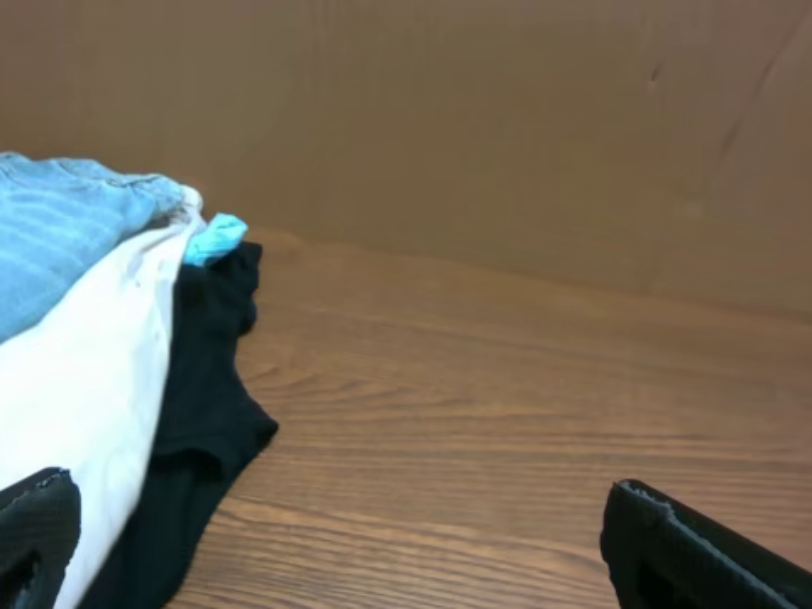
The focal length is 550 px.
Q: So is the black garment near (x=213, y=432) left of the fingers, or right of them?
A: left
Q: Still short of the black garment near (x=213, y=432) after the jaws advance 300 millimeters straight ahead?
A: no
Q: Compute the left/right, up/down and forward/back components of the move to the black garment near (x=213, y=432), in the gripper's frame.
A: 73 millimeters to the left, 125 millimeters down, 172 millimeters forward
